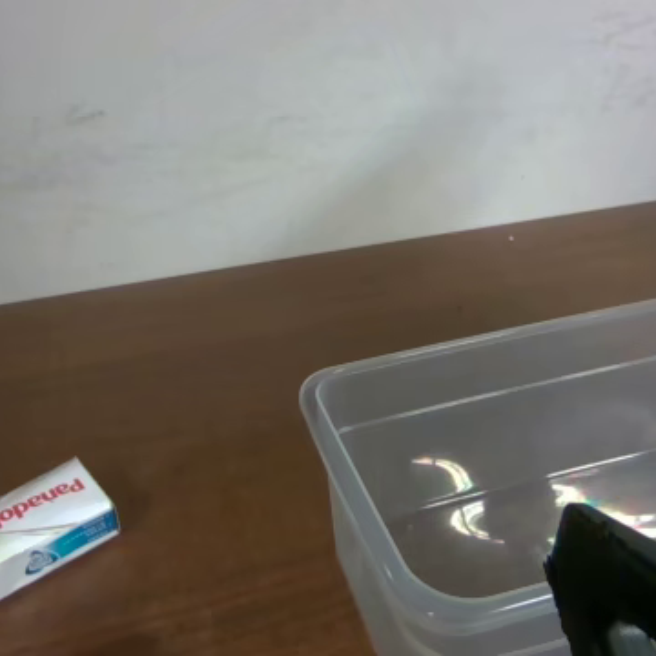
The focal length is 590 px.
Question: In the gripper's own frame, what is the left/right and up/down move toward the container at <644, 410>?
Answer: right 0.204 metres / down 0.110 metres

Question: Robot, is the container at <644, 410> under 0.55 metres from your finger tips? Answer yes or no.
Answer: yes

